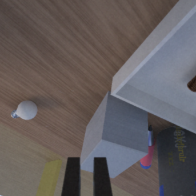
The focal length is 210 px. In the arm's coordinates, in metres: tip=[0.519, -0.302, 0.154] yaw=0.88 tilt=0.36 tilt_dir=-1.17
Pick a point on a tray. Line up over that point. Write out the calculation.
Tray: pixel (195, 51)
Spot straight below the gripper: (108, 48)
Offset right in the image: about 0.074 m
Offset up in the image: about 0.008 m
Image right, in the arm's axes = (cos(yaw), sin(yaw)) = (cos(0.88), sin(0.88)) = (0.637, 0.771)
Image up, in the arm's axes = (-sin(yaw), cos(yaw)) = (-0.771, 0.637)
Move = offset right * image right + offset up * image up = 0.074 * (0.637, 0.771) + 0.008 * (-0.771, 0.637) = (0.041, 0.062) m
Target = tip + move = (0.519, -0.302) + (0.041, 0.062) = (0.560, -0.240) m
Length of the move = sqrt(0.041^2 + 0.062^2) = 0.074 m
Already lined up (within 0.02 m)? 0.074 >= 0.02, so no
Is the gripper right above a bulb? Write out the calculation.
Bulb: pixel (25, 110)
Spot straight below the gripper: (108, 48)
Offset right in the image: about -0.096 m
Offset up in the image: about -0.092 m
Image right, in the arm's axes = (cos(yaw), sin(yaw)) = (cos(0.88), sin(0.88)) = (0.637, 0.771)
Image up, in the arm's axes = (-sin(yaw), cos(yaw)) = (-0.771, 0.637)
Move = offset right * image right + offset up * image up = -0.096 * (0.637, 0.771) + (-0.092) * (-0.771, 0.637) = (0.010, -0.133) m
Target = tip + move = (0.519, -0.302) + (0.010, -0.133) = (0.529, -0.435) m
Length of the move = sqrt(0.010^2 + (-0.133)^2) = 0.133 m
Lined up (within 0.02 m)? 0.133 >= 0.02, so no
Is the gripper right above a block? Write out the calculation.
Block: pixel (115, 135)
Spot straight below the gripper: (108, 48)
Offset right in the image: about 0.018 m
Offset up in the image: about -0.061 m
Image right, in the arm's axes = (cos(yaw), sin(yaw)) = (cos(0.88), sin(0.88)) = (0.637, 0.771)
Image up, in the arm's axes = (-sin(yaw), cos(yaw)) = (-0.771, 0.637)
Move = offset right * image right + offset up * image up = 0.018 * (0.637, 0.771) + (-0.061) * (-0.771, 0.637) = (0.058, -0.025) m
Target = tip + move = (0.519, -0.302) + (0.058, -0.025) = (0.577, -0.327) m
Length of the move = sqrt(0.058^2 + (-0.025)^2) = 0.063 m
Lined up (within 0.02 m)? 0.063 >= 0.02, so no
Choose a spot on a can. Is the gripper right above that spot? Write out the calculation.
Can: pixel (190, 187)
Spot straight below the gripper: (108, 48)
Offset right in the image: about 0.099 m
Offset up in the image: about -0.100 m
Image right, in the arm's axes = (cos(yaw), sin(yaw)) = (cos(0.88), sin(0.88)) = (0.637, 0.771)
Image up, in the arm's axes = (-sin(yaw), cos(yaw)) = (-0.771, 0.637)
Move = offset right * image right + offset up * image up = 0.099 * (0.637, 0.771) + (-0.100) * (-0.771, 0.637) = (0.140, 0.013) m
Target = tip + move = (0.519, -0.302) + (0.140, 0.013) = (0.659, -0.289) m
Length of the move = sqrt(0.140^2 + 0.013^2) = 0.141 m
Lined up (within 0.02 m)? 0.141 >= 0.02, so no
